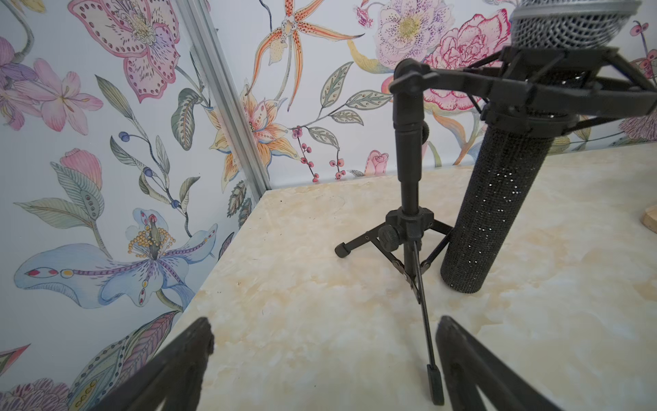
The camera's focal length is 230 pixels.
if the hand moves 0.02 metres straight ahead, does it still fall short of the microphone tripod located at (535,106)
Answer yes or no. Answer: yes
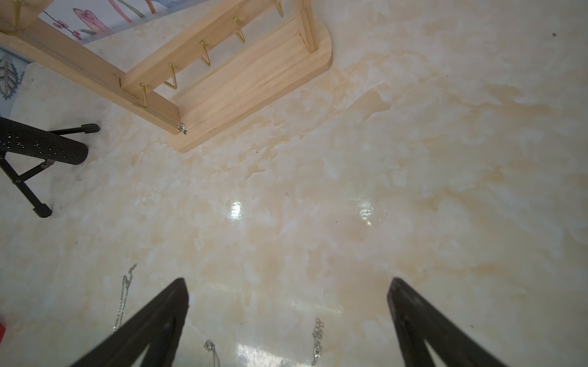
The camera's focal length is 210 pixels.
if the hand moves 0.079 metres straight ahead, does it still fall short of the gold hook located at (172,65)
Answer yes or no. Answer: yes
